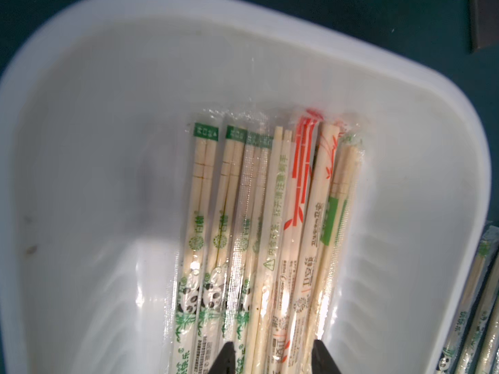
(1) Which of these is nearer to the robot's fingertips: the paired disposable chopsticks seen at (269, 223) or the white storage box seen at (465, 140)?
Solution: The paired disposable chopsticks.
